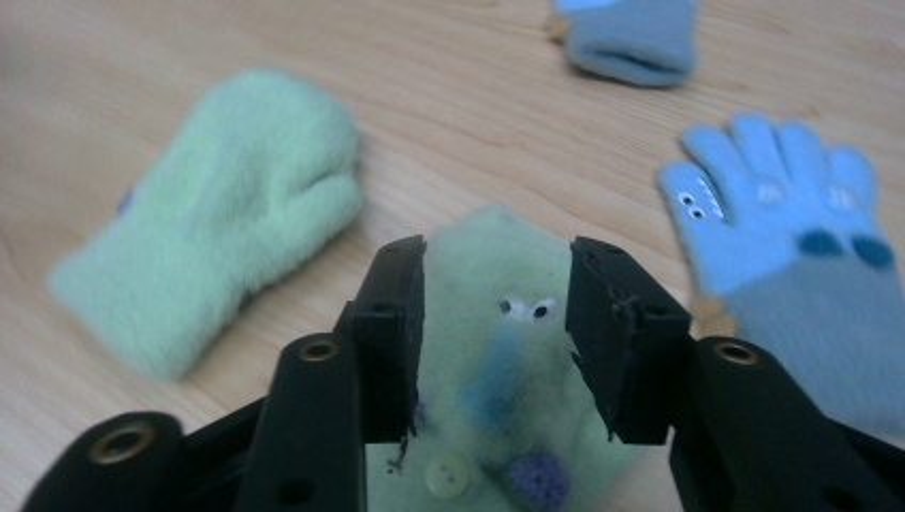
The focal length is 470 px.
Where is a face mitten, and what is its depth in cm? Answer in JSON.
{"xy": [246, 197], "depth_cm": 15.6}
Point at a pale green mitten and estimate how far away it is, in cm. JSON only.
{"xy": [511, 451], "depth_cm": 10.1}
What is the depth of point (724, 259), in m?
0.164
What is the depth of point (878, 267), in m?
0.158
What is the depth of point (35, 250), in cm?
16.6
